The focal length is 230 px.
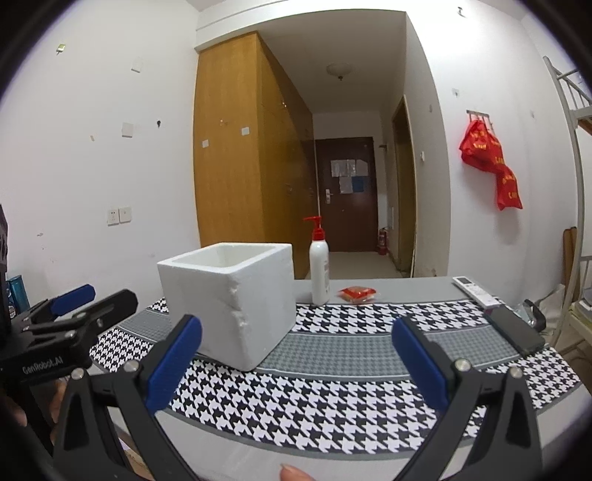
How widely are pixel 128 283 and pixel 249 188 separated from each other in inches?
41.05

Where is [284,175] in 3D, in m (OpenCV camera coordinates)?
(-0.114, -0.724, 2.086)

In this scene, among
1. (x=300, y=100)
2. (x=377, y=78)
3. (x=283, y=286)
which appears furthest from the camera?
(x=300, y=100)

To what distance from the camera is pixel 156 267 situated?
4.213 ft

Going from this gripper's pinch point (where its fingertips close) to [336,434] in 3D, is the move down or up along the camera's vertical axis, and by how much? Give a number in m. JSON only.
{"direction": "down", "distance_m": 0.163}

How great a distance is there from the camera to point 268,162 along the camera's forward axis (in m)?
1.65

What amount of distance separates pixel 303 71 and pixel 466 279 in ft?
8.99

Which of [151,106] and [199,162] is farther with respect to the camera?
[199,162]

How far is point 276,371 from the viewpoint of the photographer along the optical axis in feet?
0.99

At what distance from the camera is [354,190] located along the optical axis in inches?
148.79

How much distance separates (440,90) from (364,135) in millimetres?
2728

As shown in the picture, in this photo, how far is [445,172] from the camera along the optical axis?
118.0cm

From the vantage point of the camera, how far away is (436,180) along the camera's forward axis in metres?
1.36

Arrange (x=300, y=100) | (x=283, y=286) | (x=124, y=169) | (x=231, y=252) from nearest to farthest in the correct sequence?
(x=283, y=286)
(x=231, y=252)
(x=124, y=169)
(x=300, y=100)

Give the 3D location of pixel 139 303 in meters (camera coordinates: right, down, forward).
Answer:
(-0.968, 0.323, 1.127)

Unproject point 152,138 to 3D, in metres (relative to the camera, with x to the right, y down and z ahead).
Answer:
(-0.968, -0.760, 1.151)

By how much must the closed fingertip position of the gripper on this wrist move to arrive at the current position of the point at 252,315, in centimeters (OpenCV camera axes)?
(-6.2, 5.1, 17.1)

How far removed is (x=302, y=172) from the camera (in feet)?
9.10

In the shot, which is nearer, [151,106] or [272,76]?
[151,106]

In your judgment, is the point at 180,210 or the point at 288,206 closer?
the point at 180,210

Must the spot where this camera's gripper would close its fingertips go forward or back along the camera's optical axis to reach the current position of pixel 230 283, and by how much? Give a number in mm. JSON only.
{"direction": "forward", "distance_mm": 135}

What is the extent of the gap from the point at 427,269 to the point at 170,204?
206.0cm

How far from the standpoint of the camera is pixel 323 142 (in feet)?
12.15

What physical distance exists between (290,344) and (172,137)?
5.456 feet

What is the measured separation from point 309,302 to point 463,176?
129.6 centimetres

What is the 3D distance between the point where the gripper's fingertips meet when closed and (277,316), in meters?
0.25

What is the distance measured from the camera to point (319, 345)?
36.2 cm
